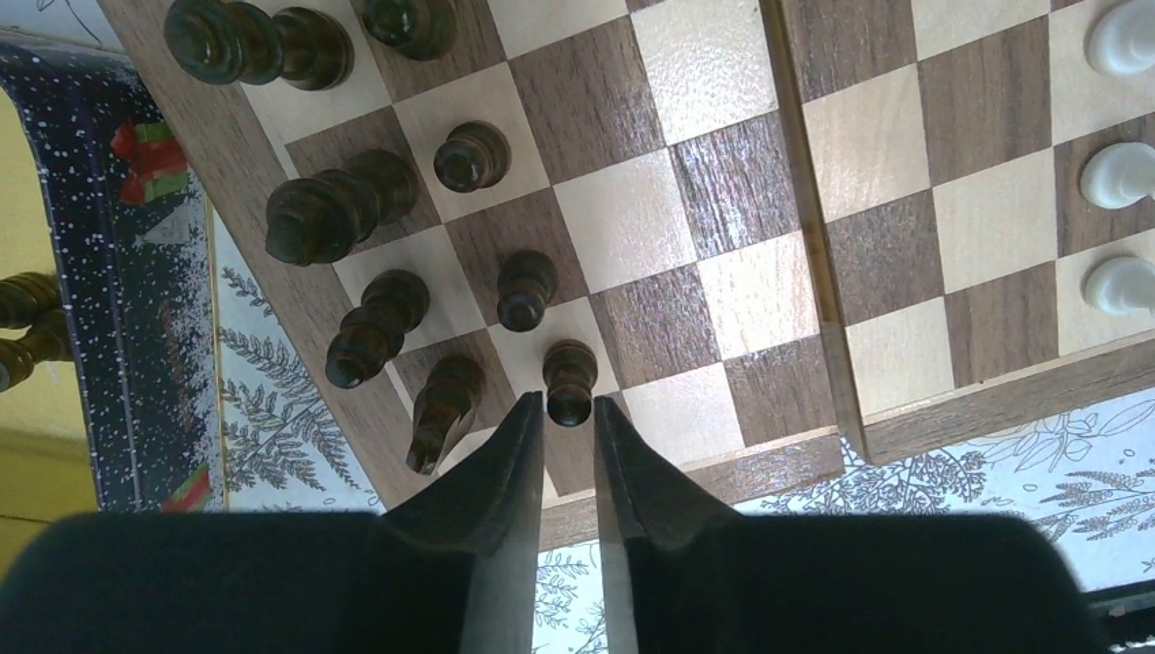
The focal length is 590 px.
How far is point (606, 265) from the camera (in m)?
0.155
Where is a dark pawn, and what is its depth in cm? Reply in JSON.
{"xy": [570, 382], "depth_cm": 15.1}
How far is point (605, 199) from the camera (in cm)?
14.8
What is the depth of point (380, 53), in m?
0.135
